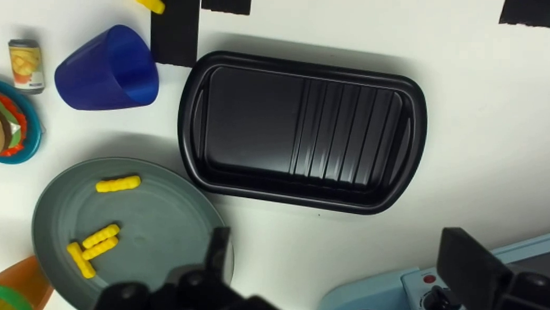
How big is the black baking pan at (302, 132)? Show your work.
Physical size ≈ 25.8 cm
Opposite edges: (178, 116), (422, 151)
Size in pixels = √((422 - 178)² + (151 - 116)²) = 246 px
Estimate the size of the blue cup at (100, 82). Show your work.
Physical size ≈ 10.1 cm
Opposite edges: (67, 103), (150, 53)
Size in pixels = √((150 - 67)² + (103 - 53)²) = 97 px
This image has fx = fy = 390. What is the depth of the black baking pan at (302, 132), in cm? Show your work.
Depth = focal length · physical size / size in pixels = 390 · 25.8 / 246 = 40.9 cm
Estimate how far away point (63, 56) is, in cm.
42.6
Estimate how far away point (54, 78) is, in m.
0.399
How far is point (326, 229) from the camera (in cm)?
47.2
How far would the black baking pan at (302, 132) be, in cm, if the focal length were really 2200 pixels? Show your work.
Depth = focal length · physical size / size in pixels = 2200 · 25.8 / 246 = 230.7 cm
